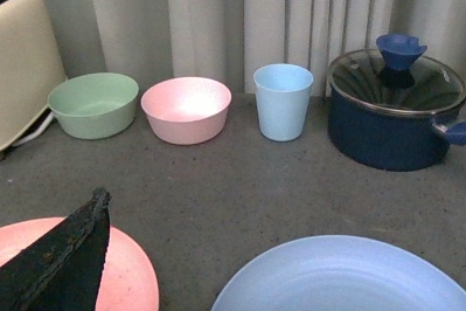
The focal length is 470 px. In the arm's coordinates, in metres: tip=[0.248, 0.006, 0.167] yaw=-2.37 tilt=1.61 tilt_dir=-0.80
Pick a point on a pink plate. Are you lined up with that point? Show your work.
Pink plate: pixel (117, 298)
Where the gripper would land if lowered straight down: below the image
Offset right in the image ≈ -0.131 m
Offset up in the image ≈ 0.183 m
Image right, in the arm's axes = (cos(yaw), sin(yaw)) = (cos(-2.37), sin(-2.37)) = (-0.717, -0.697)
Image up, in the arm's axes = (-sin(yaw), cos(yaw)) = (0.697, -0.717)
Move = offset right × image right + offset up × image up = -0.131 × (-0.717, -0.697) + 0.183 × (0.697, -0.717) = (0.221, -0.040) m
New position = tip + move = (0.248, 0.006) + (0.221, -0.040) = (0.469, -0.034) m
Length of the move = √(0.221² + (-0.040)²) = 0.225 m
Lined up (within 0.02 m)? 0.225 ≥ 0.02, so no
